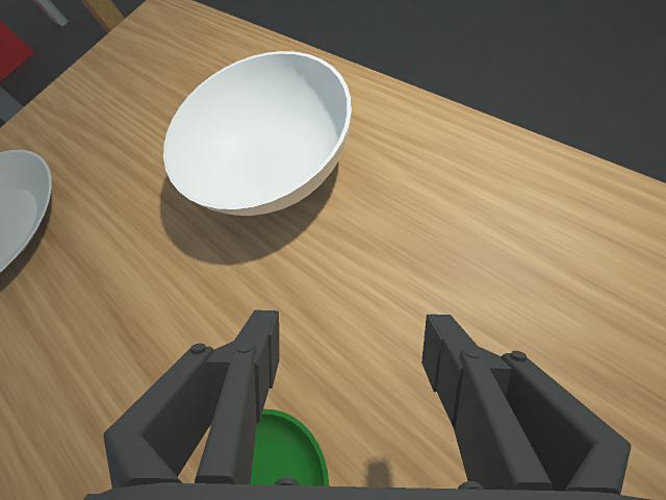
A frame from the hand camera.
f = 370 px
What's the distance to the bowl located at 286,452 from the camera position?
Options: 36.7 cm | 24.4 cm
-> 24.4 cm
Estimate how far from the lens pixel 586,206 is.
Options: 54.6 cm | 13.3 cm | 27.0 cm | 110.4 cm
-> 27.0 cm
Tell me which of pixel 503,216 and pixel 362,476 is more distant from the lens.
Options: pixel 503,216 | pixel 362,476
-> pixel 503,216
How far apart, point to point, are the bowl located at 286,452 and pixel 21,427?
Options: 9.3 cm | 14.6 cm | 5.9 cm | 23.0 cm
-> 23.0 cm
